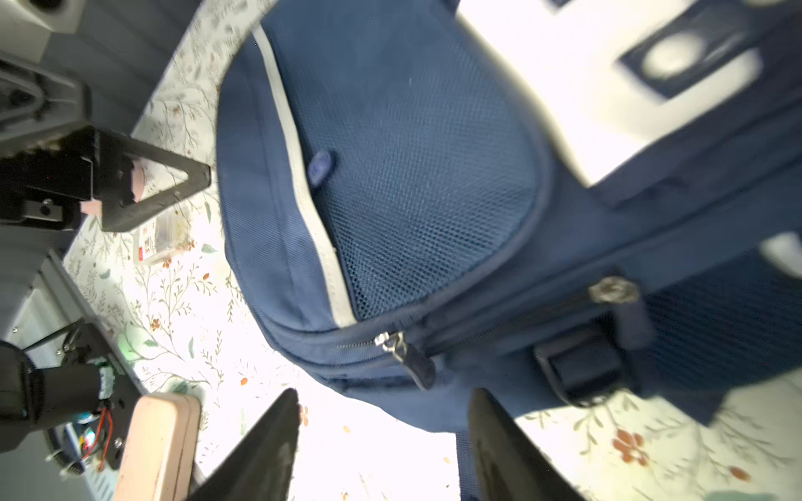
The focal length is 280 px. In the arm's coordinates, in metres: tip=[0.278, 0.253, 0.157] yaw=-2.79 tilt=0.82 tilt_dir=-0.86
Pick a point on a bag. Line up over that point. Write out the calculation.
Bag: pixel (447, 274)
Going straight down, the gripper lands at: (411, 385)
Error right in the image ≈ 0.021 m
Error up in the image ≈ 0.042 m
Image right, in the arm's axes = (cos(yaw), sin(yaw)) = (cos(-2.79), sin(-2.79)) = (-0.939, -0.344)
Image up, in the arm's axes = (-sin(yaw), cos(yaw)) = (0.344, -0.939)
Move = error right × image right + error up × image up = 0.021 × (-0.939, -0.344) + 0.042 × (0.344, -0.939) = (-0.005, -0.047) m
Target = tip + move = (0.278, 0.253) + (-0.005, -0.047) = (0.273, 0.206) m
Length of the move = √((-0.005)² + (-0.047)²) = 0.047 m
Lined up already (within 0.02 m)? 0.047 ≥ 0.02, so no
